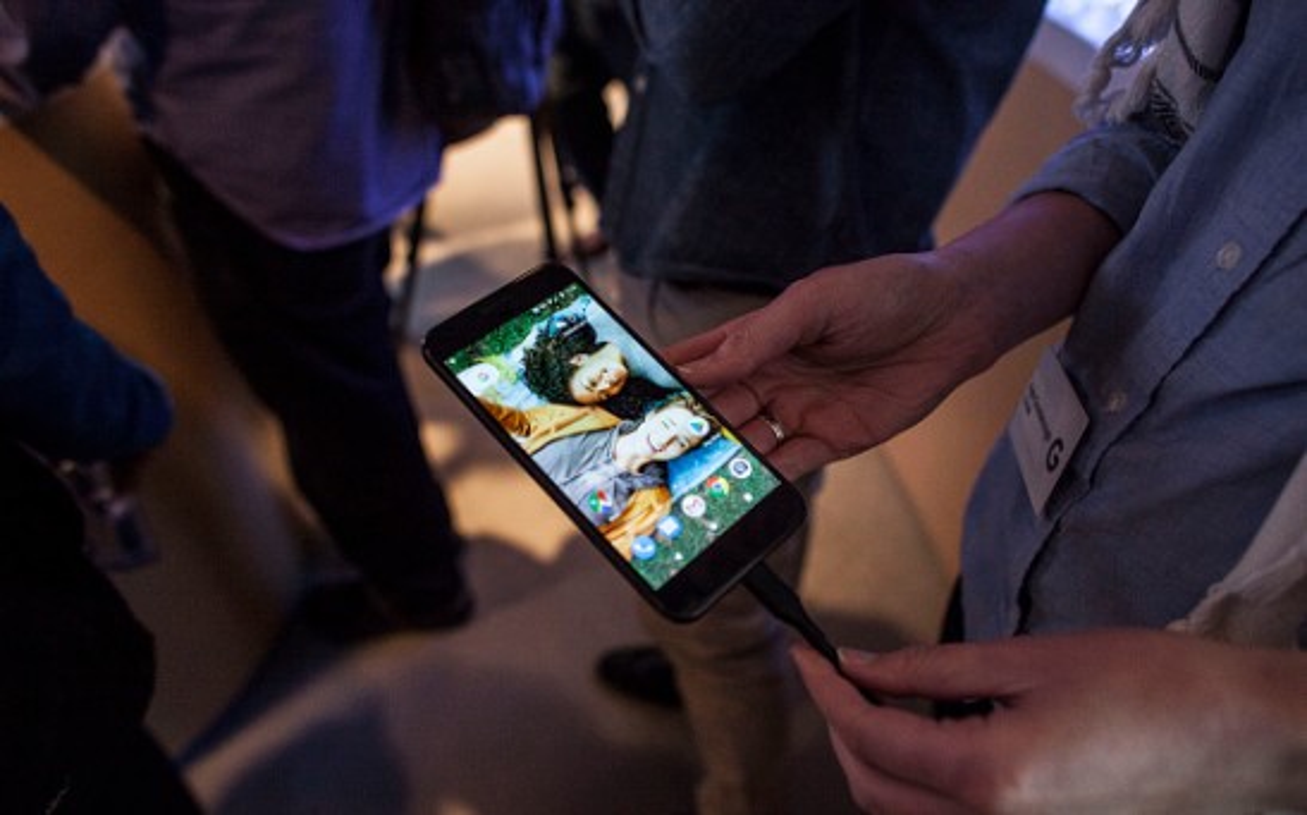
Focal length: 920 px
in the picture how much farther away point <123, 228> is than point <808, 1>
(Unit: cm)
19.2
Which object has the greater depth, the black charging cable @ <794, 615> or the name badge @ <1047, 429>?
name badge
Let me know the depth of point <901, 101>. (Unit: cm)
51.2
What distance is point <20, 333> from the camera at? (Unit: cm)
47.5
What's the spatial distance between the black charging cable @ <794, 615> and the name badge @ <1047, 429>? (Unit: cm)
17.4
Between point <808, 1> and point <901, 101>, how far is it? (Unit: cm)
9.2
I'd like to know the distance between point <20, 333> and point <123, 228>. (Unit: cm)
19.3
